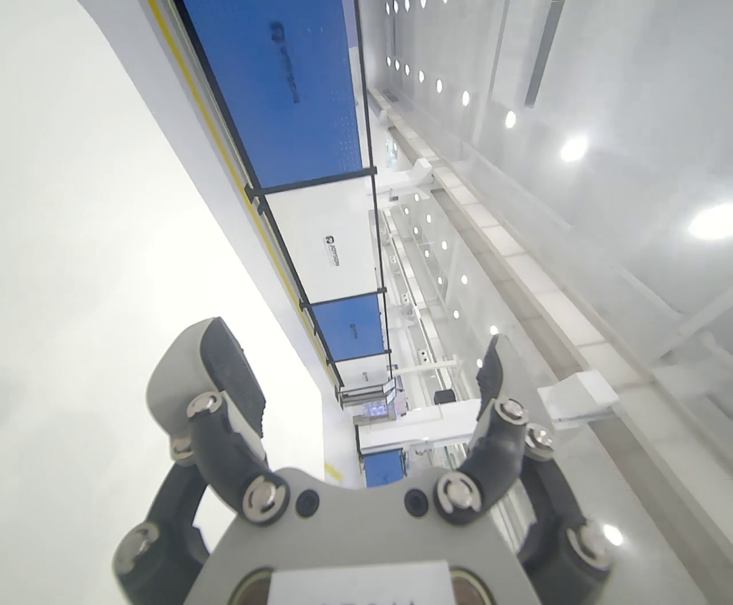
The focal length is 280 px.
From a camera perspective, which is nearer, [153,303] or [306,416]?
[153,303]

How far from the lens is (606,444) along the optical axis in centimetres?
290.7

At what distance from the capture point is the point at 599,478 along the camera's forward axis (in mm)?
2819

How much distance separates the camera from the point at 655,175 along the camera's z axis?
2312 mm

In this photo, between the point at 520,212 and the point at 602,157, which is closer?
the point at 602,157

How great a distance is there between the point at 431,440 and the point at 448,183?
4.86 meters

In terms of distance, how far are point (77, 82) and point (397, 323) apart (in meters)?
5.88

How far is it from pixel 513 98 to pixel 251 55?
13.464ft

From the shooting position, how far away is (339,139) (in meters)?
1.92

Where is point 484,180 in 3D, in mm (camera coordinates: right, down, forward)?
(2264, -2538, 4771)

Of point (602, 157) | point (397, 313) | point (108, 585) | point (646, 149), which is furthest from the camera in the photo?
point (397, 313)

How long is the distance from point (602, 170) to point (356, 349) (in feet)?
11.41

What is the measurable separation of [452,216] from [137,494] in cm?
614.7

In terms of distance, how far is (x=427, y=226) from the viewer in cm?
675.4

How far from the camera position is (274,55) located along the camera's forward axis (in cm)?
157.9

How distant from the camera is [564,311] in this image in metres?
3.34

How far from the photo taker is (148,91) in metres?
1.13

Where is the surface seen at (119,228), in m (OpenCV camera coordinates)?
(-0.231, -0.086, 0.245)

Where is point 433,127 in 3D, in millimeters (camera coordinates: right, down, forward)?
(1696, -4472, 6072)

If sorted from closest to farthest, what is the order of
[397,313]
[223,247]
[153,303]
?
1. [153,303]
2. [223,247]
3. [397,313]

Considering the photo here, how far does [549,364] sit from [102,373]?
4.50m

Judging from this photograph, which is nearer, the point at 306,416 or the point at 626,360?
the point at 306,416

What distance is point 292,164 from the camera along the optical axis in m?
2.02
